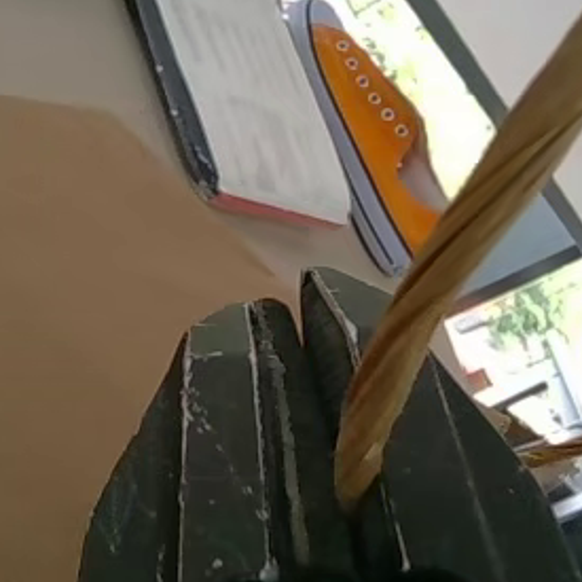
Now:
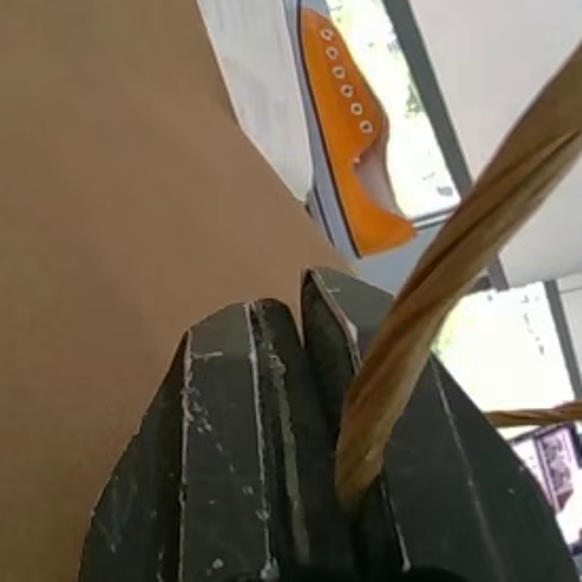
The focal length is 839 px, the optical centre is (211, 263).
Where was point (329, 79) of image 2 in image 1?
[353, 90]
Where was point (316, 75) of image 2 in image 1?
[338, 88]
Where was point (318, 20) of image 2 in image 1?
[331, 33]
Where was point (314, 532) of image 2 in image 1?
on the gripper
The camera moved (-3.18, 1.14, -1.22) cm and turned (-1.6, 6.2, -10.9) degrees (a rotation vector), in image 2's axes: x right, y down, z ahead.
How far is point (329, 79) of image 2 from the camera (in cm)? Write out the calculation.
Match in image 1: (353, 90)
Lens distortion: small
Corrected for the turn = (353, 90) rotated by (1.6, -6.2, 10.9) degrees = (294, 89)
Shift in x = 294 − 329 = -35 px
Pixels from centre = 294 − 211 = 83 px
Depth = (focal length × move right − pixels from centre × move ahead) / shift = (839 × (-3.18) − 83 × (-1.22)) / (-35) = (-2668.02 − (-101.26)) / (-35) = -2566.76 / (-35) = 73.3 cm
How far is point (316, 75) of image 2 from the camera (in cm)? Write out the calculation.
Match in image 1: (338, 88)
Lens distortion: small
Corrected for the turn = (338, 88) rotated by (1.6, -6.2, 10.9) degrees = (280, 84)
Shift in x = 280 − 316 = -36 px
Pixels from centre = 280 − 211 = 69 px
Depth = (focal length × move right − pixels from centre × move ahead) / shift = (839 × (-3.18) − 69 × (-1.22)) / (-36) = (-2668.02 − (-84.18)) / (-36) = -2583.84 / (-36) = 71.8 cm
